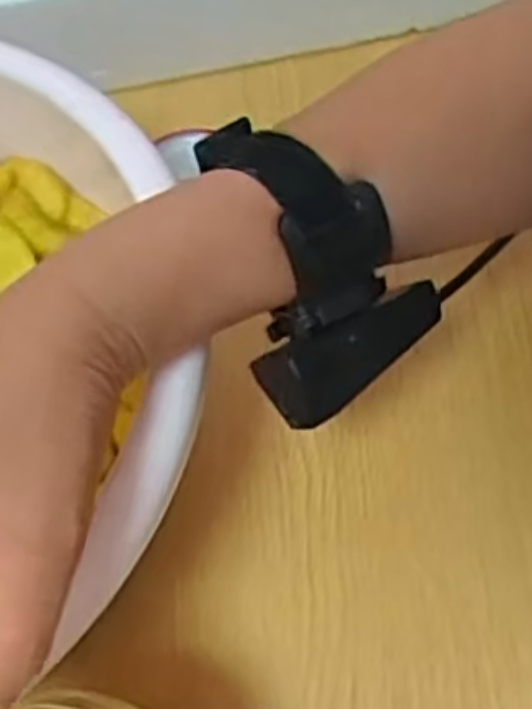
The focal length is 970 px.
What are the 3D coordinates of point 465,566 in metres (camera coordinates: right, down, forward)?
(0.085, 0.090, 0.408)

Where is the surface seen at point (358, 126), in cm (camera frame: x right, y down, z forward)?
(3.1, -7.6, 32.0)

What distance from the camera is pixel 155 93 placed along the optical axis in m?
0.55

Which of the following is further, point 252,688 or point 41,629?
point 252,688

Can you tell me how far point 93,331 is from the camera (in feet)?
0.93

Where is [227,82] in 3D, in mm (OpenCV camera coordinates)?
(-21, -153, 548)

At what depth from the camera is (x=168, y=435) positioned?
317mm

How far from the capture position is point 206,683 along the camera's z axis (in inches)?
15.62

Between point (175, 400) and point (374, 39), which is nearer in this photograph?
point (175, 400)

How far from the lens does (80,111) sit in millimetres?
388

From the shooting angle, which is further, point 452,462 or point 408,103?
point 452,462

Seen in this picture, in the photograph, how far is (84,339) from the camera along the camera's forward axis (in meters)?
0.28

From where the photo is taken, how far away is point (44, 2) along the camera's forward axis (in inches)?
19.23

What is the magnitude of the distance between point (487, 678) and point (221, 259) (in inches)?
8.17

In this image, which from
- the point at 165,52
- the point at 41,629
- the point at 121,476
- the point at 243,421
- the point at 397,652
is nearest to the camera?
the point at 41,629

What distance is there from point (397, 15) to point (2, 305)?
336 mm

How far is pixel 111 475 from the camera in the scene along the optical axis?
312mm

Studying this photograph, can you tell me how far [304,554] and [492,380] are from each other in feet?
0.39

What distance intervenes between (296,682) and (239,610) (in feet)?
0.12

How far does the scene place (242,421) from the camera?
1.477 feet

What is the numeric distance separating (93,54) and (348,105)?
240 millimetres

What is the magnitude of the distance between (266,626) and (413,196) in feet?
0.62

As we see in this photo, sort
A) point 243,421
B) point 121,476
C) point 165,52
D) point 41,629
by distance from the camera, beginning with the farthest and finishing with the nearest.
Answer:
point 165,52 → point 243,421 → point 121,476 → point 41,629
